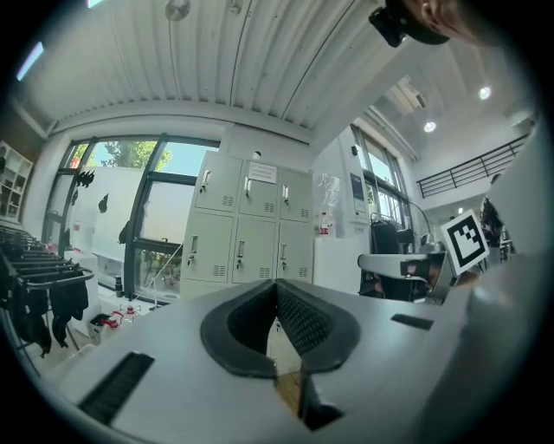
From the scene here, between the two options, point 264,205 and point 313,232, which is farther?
point 313,232

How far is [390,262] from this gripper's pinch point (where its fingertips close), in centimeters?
15.8

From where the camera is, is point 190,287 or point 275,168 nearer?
point 190,287

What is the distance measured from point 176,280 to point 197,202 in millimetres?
1206

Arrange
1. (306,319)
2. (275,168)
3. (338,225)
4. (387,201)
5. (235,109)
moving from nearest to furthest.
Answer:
(306,319), (275,168), (338,225), (235,109), (387,201)

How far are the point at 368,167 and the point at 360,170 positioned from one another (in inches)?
41.96

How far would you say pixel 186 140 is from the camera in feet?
4.883

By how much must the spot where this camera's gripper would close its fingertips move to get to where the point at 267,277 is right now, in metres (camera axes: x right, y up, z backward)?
(-0.067, -0.338, -0.712)

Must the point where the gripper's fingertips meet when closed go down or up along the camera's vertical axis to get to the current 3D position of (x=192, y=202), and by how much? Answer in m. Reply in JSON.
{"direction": "up", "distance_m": 0.159}

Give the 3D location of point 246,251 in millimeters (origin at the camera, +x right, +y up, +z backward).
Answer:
(-191, -206, -815)

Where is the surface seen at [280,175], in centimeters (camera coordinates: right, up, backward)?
(3.9, 34.5, -101.0)

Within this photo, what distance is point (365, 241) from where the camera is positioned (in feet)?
6.192

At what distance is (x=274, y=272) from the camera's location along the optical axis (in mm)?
845

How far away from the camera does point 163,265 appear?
3.772 feet

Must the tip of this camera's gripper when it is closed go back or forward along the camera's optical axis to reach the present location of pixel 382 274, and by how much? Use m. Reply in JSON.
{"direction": "forward", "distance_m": 0.043}

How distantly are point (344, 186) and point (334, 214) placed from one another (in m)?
0.978

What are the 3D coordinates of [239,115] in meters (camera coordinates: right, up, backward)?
(-0.467, 1.317, -1.384)

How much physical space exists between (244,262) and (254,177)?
59.8 centimetres

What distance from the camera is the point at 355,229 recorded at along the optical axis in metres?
1.835

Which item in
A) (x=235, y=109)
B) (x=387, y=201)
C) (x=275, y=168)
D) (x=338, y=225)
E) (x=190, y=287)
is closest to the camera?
(x=190, y=287)

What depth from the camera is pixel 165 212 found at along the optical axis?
1.267 meters

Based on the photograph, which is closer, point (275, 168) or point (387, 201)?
point (275, 168)

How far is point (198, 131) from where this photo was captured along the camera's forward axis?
141.3 centimetres

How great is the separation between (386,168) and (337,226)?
417.3 cm

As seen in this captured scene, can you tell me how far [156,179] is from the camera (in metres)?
1.239

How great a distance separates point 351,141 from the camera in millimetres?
2315

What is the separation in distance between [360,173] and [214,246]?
2.663m
